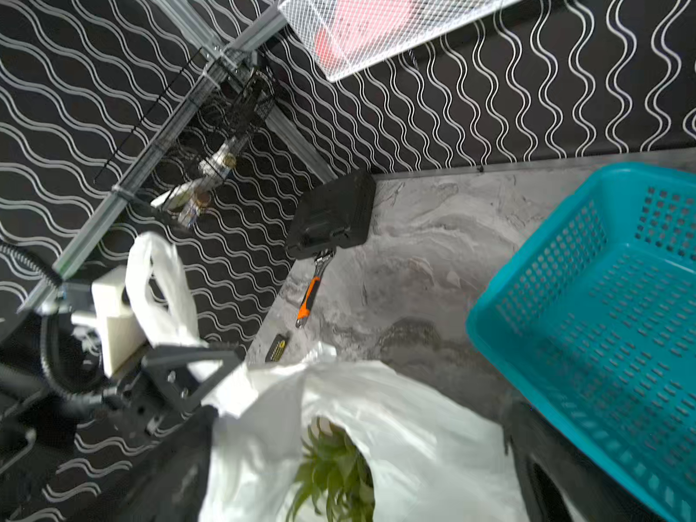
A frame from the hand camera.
Distance the end effector must still advance to draw level with the teal basket at pixel column 663, row 339?
[A] 193 mm
[B] 379 mm
A
By how much, and which way, is the teal basket at pixel column 663, row 339 off to the side of the gripper?
[A] right by 328 mm
[B] left by 328 mm
A
